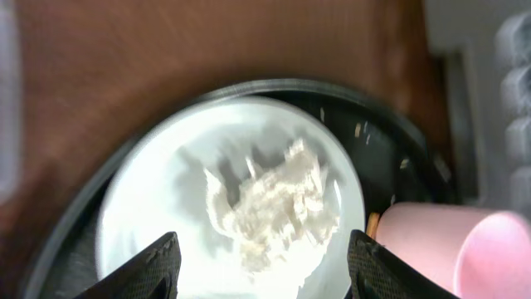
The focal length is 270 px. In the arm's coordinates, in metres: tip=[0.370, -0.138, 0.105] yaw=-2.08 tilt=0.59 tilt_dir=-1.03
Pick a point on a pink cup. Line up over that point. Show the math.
Pink cup: at (463, 244)
Spot straight below the gripper: (218, 203)
Gap right in the image ≈ 0.137 m
Gap up in the image ≈ -0.020 m
Image right, in the arm's axes = (cos(yaw), sin(yaw)) = (cos(-2.08), sin(-2.08)) = (-0.487, -0.873)
Image up, in the arm's axes = (-sin(yaw), cos(yaw)) = (0.873, -0.487)
Move = gap right · image right + gap up · image up = 0.137 · (-0.487, -0.873) + (-0.020) · (0.873, -0.487) = (-0.084, -0.110) m
Goal = tip + move = (0.370, -0.138) + (-0.084, -0.110) = (0.286, -0.248) m
Length of the move = √((-0.084)² + (-0.110)²) = 0.138 m
Lined up before moving (within 0.02 m)? 0.138 ≥ 0.02, so no
